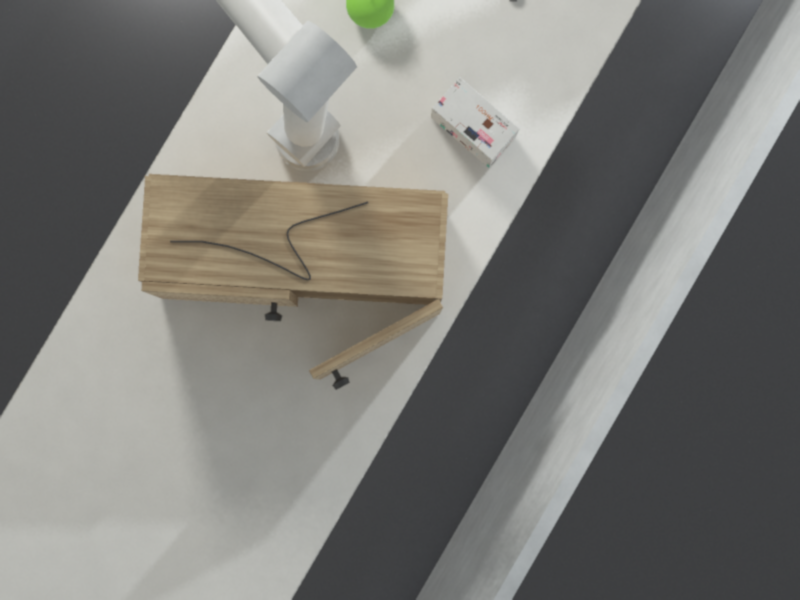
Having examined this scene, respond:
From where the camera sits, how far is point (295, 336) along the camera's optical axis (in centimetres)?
231.1

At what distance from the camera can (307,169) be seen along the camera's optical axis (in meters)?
2.30

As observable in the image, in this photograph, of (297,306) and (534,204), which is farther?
(534,204)

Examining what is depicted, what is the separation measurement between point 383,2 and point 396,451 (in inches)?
42.48

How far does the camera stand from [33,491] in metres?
2.30

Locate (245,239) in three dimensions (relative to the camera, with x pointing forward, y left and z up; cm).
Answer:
(213.0, 22.3, 8.7)

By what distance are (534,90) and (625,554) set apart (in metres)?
1.12

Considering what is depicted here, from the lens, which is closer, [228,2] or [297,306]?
[228,2]

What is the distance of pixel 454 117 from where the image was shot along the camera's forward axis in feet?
7.38

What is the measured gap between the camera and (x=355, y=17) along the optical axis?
7.509 ft

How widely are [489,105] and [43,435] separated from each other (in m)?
0.86

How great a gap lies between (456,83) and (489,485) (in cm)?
93.1

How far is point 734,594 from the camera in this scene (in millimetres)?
3014

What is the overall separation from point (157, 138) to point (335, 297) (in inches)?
36.53

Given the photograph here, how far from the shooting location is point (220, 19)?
121.53 inches

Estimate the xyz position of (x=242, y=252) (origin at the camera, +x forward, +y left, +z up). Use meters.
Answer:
(2.129, 0.227, 0.068)

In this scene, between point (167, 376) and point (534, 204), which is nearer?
point (167, 376)

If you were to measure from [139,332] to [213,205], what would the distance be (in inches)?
11.57

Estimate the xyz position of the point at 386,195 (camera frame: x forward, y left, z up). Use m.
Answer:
(2.133, 0.020, 0.151)

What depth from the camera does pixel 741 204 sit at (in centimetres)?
306.2

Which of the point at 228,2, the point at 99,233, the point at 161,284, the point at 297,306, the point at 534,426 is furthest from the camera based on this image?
the point at 99,233

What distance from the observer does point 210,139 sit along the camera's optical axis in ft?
7.64

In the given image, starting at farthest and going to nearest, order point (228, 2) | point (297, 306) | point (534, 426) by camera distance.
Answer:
point (534, 426)
point (297, 306)
point (228, 2)
